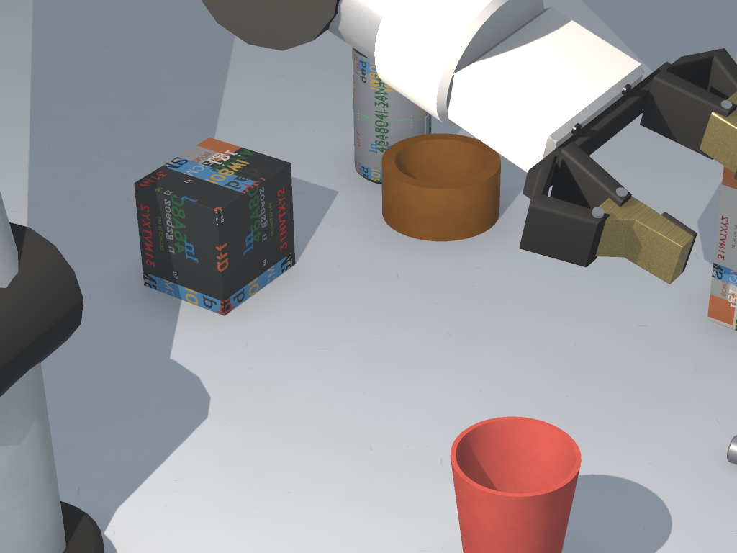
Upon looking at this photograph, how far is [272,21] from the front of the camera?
73.8 cm

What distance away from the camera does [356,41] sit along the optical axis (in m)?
0.73

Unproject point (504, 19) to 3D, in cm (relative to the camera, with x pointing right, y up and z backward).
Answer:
(5.6, 10.6, -69.9)

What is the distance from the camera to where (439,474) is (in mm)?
1103

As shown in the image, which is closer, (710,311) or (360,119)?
(710,311)

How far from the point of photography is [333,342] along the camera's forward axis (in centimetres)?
123.7

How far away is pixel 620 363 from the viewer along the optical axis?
120.9 cm

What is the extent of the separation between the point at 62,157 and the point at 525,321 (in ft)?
1.56

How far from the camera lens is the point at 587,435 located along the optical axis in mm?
1136

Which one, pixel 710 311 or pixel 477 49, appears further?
pixel 710 311

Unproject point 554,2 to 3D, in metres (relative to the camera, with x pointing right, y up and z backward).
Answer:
(0.196, 0.288, -1.778)

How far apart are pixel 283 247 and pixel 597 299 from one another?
24.4 cm

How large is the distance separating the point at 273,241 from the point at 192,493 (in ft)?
0.88

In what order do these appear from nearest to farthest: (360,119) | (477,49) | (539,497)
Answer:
(477,49), (539,497), (360,119)

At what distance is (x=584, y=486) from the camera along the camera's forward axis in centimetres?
109.0

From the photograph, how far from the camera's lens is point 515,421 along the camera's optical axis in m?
0.99

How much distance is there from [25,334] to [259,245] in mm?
408

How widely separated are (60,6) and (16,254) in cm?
94.2

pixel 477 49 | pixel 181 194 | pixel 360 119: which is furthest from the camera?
pixel 360 119

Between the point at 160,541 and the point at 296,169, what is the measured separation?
19.50 inches

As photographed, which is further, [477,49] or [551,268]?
[551,268]

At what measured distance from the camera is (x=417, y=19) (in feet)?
2.28

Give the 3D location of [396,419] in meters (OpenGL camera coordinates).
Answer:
(0.019, -0.098, -1.155)
